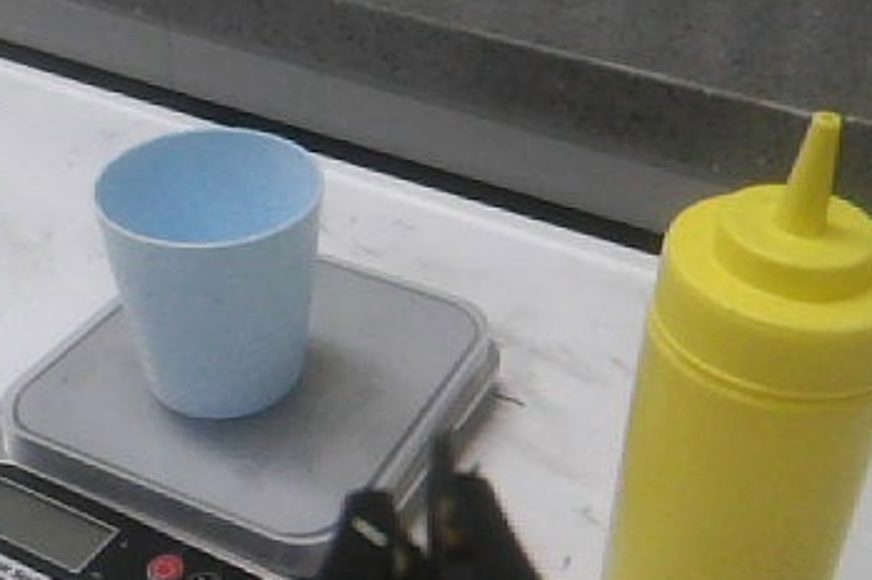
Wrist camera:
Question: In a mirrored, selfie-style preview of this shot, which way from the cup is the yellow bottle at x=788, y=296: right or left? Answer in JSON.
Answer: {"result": "left"}

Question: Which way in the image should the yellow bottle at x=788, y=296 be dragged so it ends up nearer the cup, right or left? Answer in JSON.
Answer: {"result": "left"}

